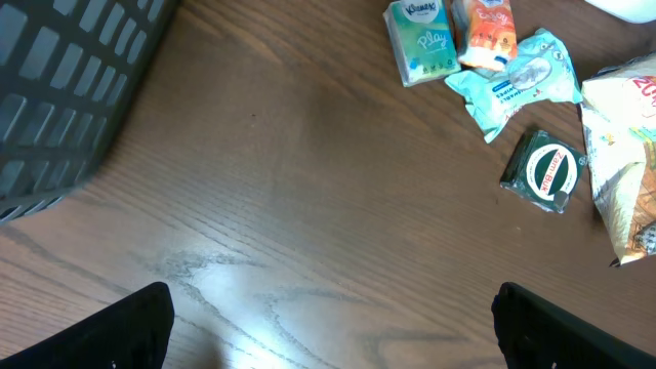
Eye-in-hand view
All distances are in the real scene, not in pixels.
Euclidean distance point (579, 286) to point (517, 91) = 23 cm
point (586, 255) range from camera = 36 cm
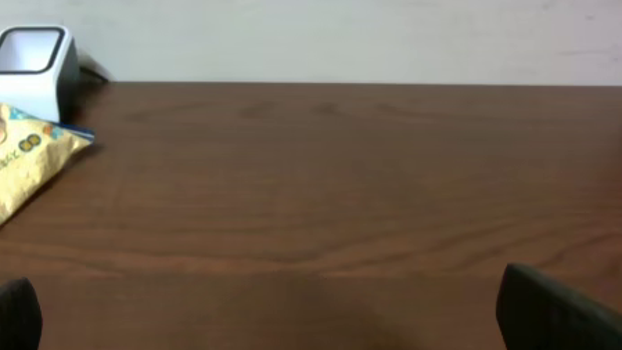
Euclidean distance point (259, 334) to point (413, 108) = 36 cm
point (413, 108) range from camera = 55 cm
